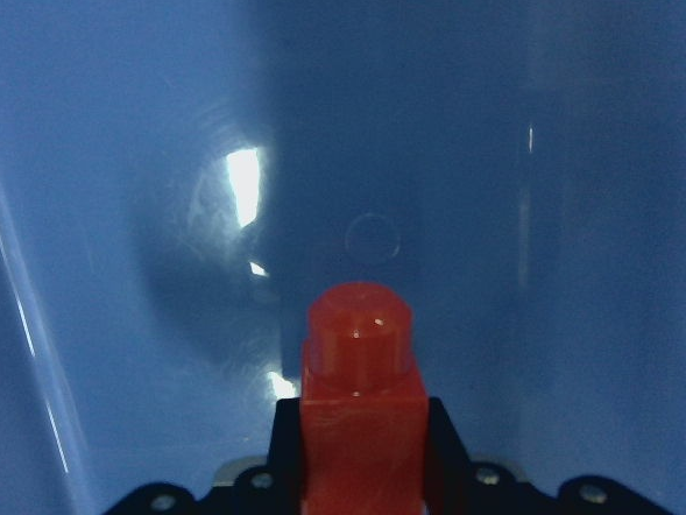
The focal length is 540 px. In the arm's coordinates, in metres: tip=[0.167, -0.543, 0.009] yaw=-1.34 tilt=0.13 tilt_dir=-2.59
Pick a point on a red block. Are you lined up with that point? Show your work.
Red block: at (360, 423)
Going straight down, the gripper lands at: (353, 407)
Error right in the picture ≈ -0.002 m
Error up in the picture ≈ 0.020 m (measured parallel to the ground, though from here the point appears below the landing spot)
Picture right, in the arm's axes = (cos(yaw), sin(yaw)) = (cos(-1.34), sin(-1.34)) = (0.229, -0.973)
Picture up, in the arm's axes = (-sin(yaw), cos(yaw)) = (0.973, 0.229)
Move = error right * picture right + error up * picture up = -0.002 * (0.229, -0.973) + 0.020 * (0.973, 0.229) = (0.019, 0.007) m
Target = tip + move = (0.167, -0.543) + (0.019, 0.007) = (0.186, -0.536) m
Distance to move = sqrt(0.019^2 + 0.007^2) = 0.02025 m
Lined up (within 0.02 m)? 0.02025 >= 0.02, so no
